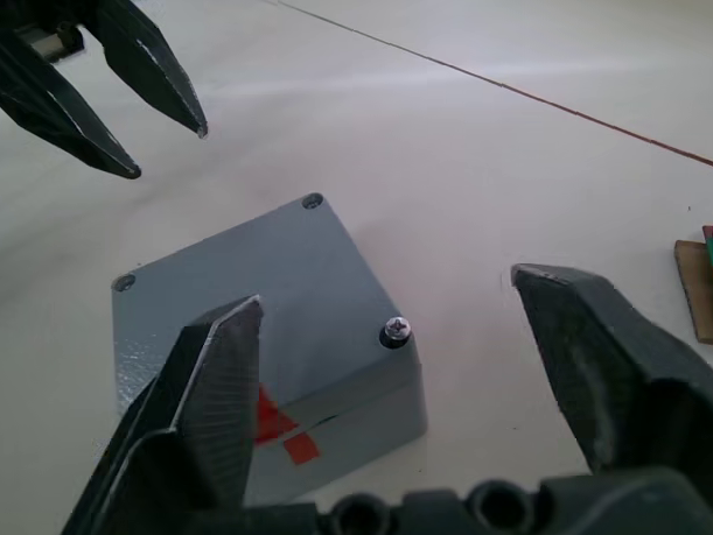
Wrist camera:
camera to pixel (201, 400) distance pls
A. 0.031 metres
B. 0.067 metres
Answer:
B
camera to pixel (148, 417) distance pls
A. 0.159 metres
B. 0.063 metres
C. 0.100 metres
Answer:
B
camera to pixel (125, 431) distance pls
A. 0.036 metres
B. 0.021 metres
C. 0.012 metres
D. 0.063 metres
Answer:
D
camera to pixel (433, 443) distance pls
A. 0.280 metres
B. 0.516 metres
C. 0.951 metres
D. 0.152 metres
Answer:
D
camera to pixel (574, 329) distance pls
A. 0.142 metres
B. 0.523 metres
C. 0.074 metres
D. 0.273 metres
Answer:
C
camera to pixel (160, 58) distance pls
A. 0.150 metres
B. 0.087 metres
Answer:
A
